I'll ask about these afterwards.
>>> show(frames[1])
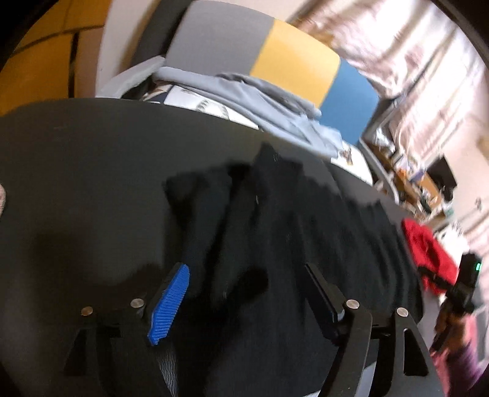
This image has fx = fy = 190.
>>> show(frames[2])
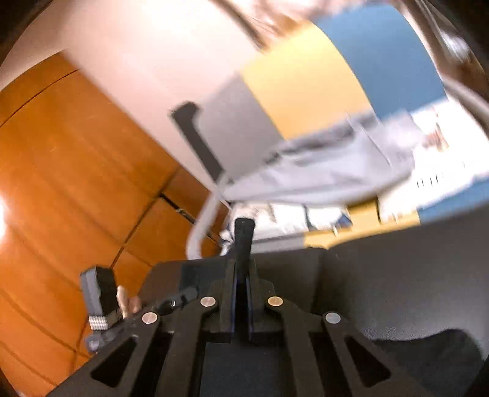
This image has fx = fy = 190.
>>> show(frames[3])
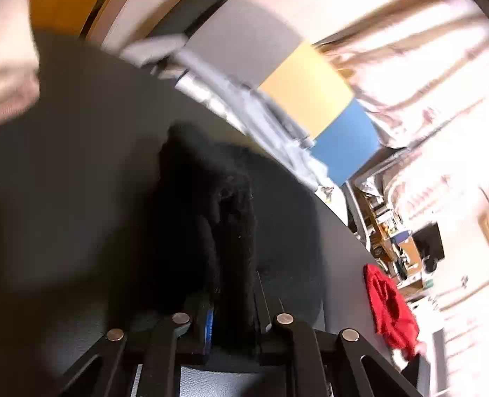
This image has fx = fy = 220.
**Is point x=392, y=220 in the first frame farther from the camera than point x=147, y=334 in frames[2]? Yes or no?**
yes

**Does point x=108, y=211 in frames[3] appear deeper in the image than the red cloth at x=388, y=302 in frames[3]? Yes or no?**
no

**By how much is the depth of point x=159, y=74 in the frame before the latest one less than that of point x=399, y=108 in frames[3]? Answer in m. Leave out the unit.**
0.178

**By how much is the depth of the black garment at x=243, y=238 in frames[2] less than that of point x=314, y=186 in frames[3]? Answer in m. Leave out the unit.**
0.801

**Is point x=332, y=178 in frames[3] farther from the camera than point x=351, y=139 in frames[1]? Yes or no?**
yes

